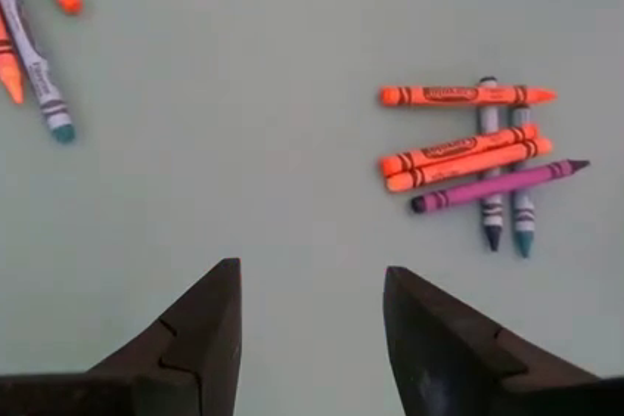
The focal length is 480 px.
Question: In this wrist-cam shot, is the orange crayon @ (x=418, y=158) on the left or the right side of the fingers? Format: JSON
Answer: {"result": "right"}

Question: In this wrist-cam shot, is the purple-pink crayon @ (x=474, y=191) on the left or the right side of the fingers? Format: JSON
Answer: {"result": "right"}

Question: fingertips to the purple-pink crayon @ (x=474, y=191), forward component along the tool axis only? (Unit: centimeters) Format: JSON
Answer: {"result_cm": 12.1}

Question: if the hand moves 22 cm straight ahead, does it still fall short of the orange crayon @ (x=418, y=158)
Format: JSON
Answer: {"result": false}

